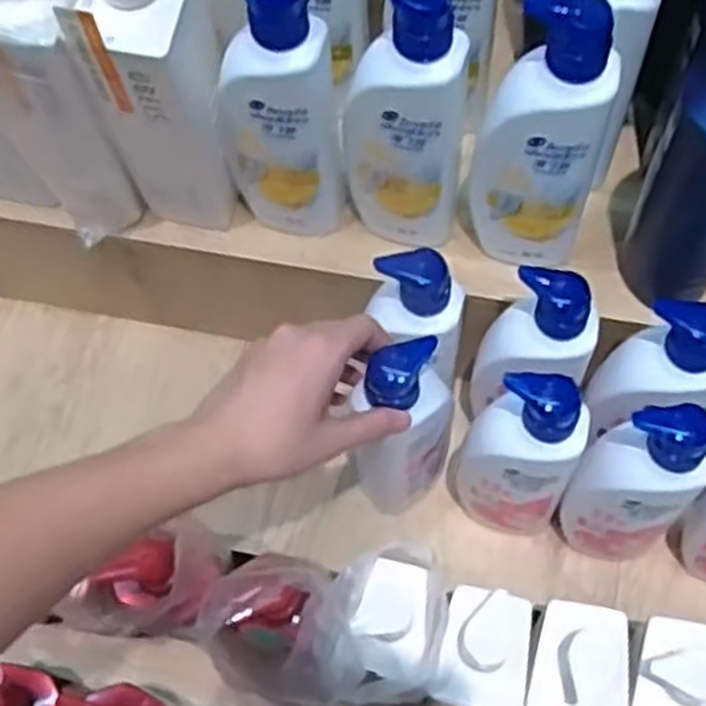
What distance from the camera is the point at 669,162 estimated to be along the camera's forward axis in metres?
0.568

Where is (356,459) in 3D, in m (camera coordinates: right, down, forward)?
(0.004, 0.092, 0.775)

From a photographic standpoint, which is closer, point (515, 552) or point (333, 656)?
point (333, 656)

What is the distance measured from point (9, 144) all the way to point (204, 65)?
0.170 metres

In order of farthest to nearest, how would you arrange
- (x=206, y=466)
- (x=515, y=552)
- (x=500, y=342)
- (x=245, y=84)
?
(x=515, y=552), (x=500, y=342), (x=245, y=84), (x=206, y=466)

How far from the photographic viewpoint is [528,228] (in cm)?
64.8

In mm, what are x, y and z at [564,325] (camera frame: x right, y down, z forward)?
(143, -19, 613)

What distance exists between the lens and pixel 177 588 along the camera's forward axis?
58.6cm

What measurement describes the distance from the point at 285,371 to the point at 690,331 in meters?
0.266

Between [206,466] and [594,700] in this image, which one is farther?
[594,700]

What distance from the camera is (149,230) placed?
0.720 m

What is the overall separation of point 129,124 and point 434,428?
29.7cm

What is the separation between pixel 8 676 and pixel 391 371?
14.19 inches

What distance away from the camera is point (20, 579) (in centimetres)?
41.0

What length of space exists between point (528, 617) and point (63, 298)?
0.511 meters

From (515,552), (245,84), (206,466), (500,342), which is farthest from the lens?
(515,552)

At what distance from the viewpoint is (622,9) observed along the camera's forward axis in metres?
0.568

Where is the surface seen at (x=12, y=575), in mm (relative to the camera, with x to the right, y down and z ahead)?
(-154, 101, 406)

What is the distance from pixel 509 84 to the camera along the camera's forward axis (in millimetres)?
561

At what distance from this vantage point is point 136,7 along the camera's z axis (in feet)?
1.822

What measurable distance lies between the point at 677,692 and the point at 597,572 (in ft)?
0.419

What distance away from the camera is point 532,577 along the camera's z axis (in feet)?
2.377

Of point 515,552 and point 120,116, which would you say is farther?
point 515,552
